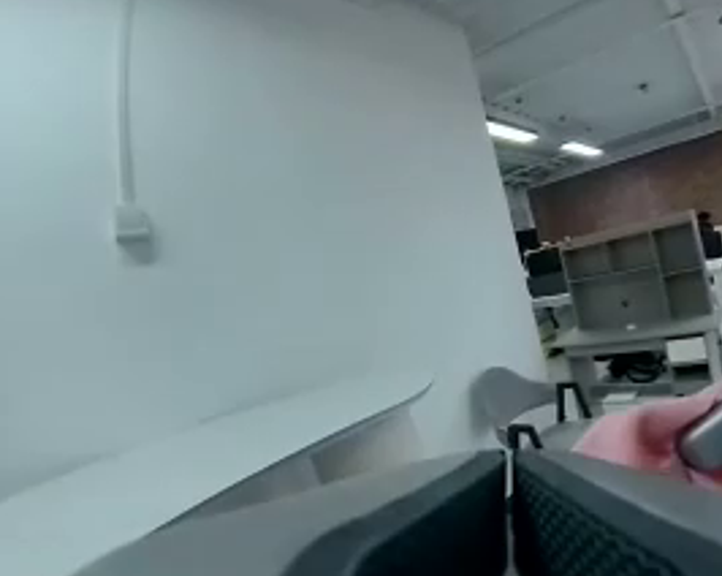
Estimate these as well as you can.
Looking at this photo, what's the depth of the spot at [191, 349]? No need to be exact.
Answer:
It's roughly 125 cm from the lens.
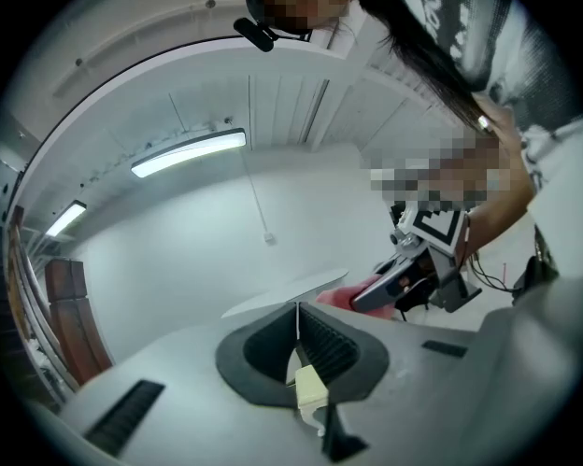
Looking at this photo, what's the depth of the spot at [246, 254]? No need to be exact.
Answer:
It's roughly 155 cm from the lens.
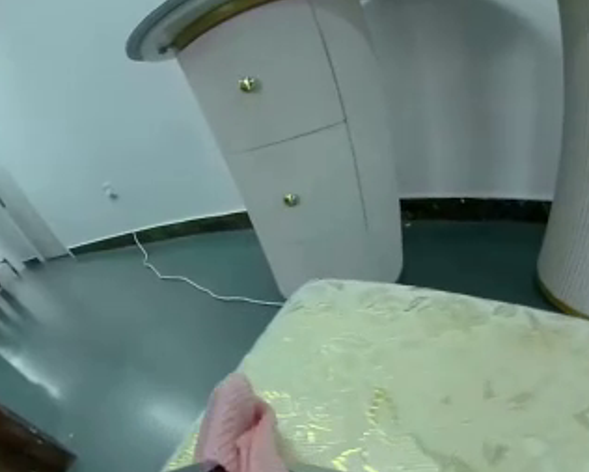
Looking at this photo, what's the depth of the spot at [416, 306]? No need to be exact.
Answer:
It's roughly 19 cm from the lens.
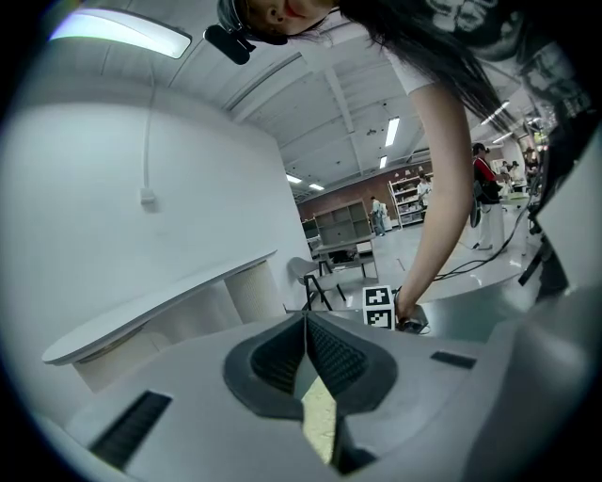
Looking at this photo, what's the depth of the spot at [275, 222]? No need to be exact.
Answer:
It's roughly 177 cm from the lens.
